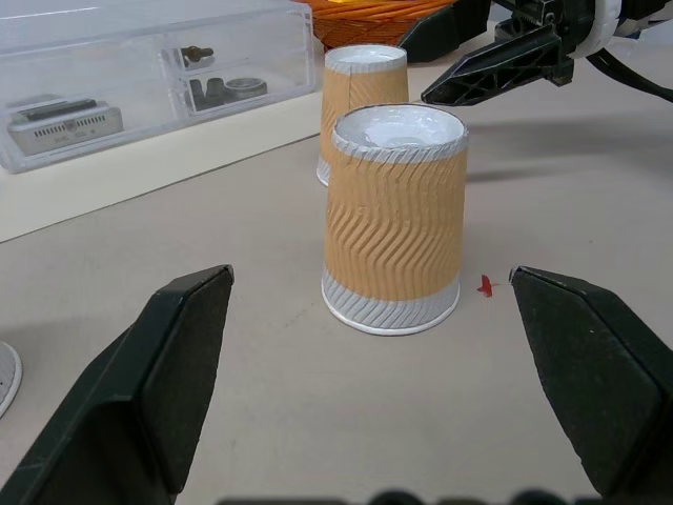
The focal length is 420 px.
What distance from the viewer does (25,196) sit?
31.3 centimetres

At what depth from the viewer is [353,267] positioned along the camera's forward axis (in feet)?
0.598

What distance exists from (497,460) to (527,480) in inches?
0.41

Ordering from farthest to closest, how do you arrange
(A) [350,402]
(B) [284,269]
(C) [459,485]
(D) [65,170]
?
(D) [65,170] > (B) [284,269] > (A) [350,402] > (C) [459,485]

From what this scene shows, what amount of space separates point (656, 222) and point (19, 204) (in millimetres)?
433

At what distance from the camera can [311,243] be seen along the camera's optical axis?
0.250 m

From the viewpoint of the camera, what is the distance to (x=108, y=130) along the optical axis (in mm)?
369

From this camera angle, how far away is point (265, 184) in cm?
31.0

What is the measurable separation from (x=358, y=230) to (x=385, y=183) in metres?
0.025

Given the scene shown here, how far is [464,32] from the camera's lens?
11.84 inches

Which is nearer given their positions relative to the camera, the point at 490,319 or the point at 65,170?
the point at 490,319

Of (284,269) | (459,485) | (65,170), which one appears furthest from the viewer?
(65,170)

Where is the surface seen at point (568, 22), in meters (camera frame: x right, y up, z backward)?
(0.131, 0.131, -0.230)

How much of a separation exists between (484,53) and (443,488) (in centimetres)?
22.2

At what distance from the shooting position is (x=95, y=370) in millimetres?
63

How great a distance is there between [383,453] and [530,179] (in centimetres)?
22.9

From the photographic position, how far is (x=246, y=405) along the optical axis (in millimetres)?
167

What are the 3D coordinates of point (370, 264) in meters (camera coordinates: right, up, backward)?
(0.015, -0.004, -0.176)

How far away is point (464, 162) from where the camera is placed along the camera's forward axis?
0.169m

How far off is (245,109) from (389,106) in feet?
0.943

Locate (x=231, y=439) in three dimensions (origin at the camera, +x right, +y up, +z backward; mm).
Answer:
(-39, -70, -156)

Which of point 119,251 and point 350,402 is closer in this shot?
point 350,402

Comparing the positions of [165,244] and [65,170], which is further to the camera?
[65,170]
